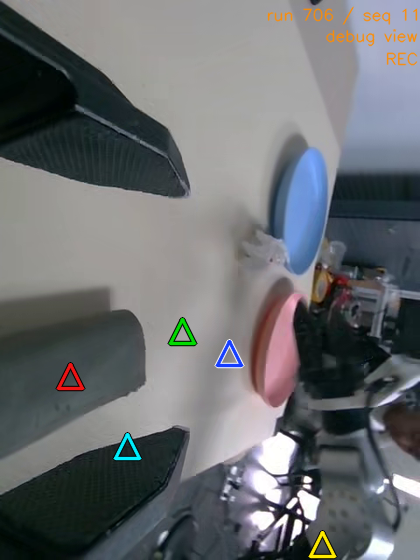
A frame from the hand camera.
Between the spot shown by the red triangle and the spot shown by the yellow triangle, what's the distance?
331 mm
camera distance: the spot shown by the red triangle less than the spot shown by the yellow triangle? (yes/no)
yes
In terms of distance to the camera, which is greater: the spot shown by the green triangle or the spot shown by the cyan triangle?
the spot shown by the green triangle
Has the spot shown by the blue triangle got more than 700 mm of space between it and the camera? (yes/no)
no
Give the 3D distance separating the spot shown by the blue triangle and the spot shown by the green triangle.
119 mm
